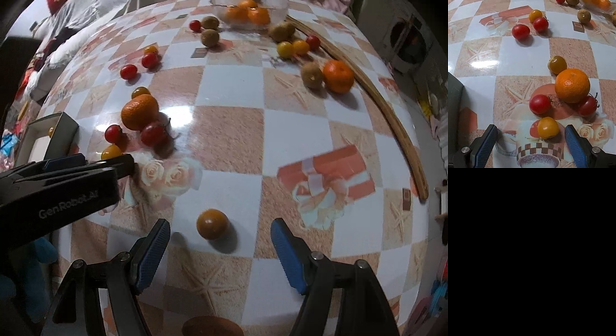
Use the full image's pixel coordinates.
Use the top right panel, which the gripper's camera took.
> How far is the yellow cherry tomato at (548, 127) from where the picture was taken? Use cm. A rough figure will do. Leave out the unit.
10
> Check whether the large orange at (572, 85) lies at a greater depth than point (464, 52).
no
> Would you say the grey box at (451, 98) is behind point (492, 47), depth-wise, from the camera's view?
no
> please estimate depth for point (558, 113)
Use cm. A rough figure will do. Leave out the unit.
12
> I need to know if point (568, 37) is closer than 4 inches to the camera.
no
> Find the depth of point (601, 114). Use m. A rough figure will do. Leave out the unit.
0.12
